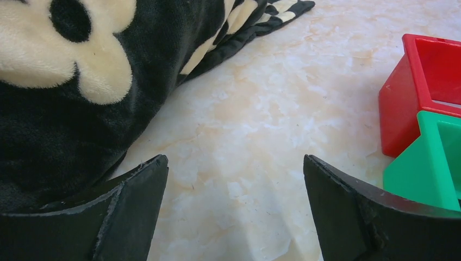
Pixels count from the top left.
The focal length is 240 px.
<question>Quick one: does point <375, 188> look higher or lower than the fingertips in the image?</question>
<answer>lower</answer>
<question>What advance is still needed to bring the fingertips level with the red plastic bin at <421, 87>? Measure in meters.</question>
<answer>0.073</answer>
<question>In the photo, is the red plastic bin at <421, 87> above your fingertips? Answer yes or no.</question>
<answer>yes</answer>
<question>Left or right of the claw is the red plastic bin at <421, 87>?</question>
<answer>right</answer>
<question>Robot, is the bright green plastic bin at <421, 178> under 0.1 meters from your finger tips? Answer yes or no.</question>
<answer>no</answer>
